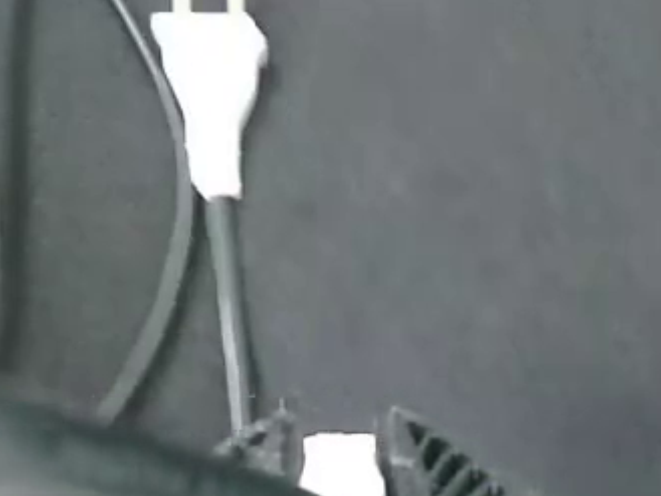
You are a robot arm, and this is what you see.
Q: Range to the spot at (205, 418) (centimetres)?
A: 20.4 centimetres
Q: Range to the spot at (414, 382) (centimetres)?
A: 20.3 centimetres
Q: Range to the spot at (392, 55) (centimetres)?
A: 22.7 centimetres
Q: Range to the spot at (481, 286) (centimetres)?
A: 20.9 centimetres
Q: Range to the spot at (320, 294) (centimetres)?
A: 21.1 centimetres
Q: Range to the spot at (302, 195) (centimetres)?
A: 21.8 centimetres
